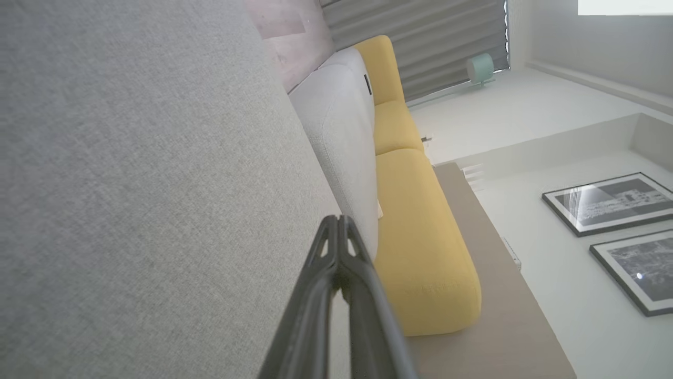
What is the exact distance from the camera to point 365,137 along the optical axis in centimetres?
114.5

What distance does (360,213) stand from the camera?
80.8 cm

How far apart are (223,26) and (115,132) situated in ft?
0.627

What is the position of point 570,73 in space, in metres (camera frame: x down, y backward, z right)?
(-1.300, -2.501, 2.401)

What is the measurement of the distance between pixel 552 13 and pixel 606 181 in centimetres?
225.4

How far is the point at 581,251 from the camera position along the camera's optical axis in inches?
52.65

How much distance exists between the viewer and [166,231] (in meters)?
0.149

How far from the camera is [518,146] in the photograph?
6.215ft

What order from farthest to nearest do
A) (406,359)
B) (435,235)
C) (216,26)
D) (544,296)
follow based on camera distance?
(544,296), (435,235), (216,26), (406,359)

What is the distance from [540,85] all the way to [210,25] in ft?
11.256

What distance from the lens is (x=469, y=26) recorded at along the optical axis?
123.70 inches

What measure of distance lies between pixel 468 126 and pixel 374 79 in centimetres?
107.8

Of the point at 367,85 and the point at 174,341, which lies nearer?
the point at 174,341

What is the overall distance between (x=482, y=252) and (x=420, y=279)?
0.563 metres

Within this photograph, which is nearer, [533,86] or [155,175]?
[155,175]

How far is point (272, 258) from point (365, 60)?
2.880 meters

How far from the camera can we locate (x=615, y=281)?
115.4cm

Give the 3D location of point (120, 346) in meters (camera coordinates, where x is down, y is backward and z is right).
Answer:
(0.070, -0.118, -0.104)

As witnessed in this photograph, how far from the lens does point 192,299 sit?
0.511 feet

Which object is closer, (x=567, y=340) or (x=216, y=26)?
(x=216, y=26)

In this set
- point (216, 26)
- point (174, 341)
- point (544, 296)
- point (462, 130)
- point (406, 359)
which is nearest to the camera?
point (406, 359)

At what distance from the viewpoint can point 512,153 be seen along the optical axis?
1.929 m

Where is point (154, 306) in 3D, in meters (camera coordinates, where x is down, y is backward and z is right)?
(0.057, -0.135, -0.098)
